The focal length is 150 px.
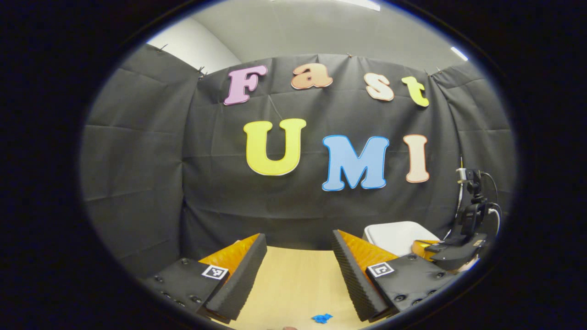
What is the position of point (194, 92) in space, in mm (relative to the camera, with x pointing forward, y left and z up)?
(865, 851, 730)

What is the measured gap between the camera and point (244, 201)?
0.805 m

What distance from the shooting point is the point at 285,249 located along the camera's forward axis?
28.13 inches

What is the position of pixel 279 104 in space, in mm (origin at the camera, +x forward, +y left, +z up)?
(788, 89, 433)

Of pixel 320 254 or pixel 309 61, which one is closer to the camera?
pixel 320 254

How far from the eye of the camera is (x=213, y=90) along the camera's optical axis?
84.2cm

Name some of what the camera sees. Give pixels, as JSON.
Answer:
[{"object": "tiny blue scrap", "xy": [322, 317]}]

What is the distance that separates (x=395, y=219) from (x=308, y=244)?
1.876 ft

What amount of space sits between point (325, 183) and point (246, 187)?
1.449 ft

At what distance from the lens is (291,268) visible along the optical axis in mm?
533

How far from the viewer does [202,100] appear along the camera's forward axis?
0.853m

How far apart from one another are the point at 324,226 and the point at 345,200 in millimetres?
203

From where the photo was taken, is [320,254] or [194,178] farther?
[194,178]

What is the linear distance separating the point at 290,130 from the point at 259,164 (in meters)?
0.273

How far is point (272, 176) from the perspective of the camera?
78.3cm

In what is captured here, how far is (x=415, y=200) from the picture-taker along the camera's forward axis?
2.236 feet

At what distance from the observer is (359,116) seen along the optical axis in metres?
0.737
